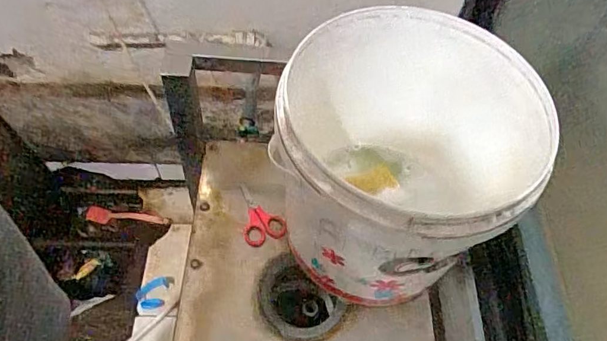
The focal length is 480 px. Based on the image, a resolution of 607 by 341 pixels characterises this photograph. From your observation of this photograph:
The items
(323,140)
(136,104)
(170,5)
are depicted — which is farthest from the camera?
(136,104)

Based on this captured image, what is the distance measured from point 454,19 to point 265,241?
42.0cm

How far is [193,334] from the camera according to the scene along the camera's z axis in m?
0.667

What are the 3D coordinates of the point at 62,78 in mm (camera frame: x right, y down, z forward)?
(-600, -229, 1200)

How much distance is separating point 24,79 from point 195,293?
33.50 inches

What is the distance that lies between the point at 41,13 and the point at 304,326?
89.2 centimetres

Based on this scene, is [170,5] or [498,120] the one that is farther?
[170,5]

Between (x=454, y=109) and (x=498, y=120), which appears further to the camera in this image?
(x=454, y=109)

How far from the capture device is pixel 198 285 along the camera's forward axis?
0.701 metres

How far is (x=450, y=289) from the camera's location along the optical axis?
68.6 cm

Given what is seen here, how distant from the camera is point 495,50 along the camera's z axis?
23.28 inches

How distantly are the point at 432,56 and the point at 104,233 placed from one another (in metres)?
1.307

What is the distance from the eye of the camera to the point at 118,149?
1.373m

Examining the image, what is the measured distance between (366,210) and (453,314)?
1.096 feet

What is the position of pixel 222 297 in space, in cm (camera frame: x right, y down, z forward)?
(-11.7, 18.4, 69.6)

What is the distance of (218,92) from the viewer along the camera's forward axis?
4.061ft

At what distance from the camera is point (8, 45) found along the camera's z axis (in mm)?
1134

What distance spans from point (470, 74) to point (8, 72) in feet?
3.655

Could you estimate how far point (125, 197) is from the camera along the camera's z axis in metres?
1.602

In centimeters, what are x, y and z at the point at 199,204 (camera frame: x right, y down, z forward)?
(-16.6, 5.4, 76.8)

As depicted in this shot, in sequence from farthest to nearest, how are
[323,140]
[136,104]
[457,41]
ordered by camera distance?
[136,104]
[323,140]
[457,41]

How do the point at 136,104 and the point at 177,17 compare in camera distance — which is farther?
the point at 136,104

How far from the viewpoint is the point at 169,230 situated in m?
1.484
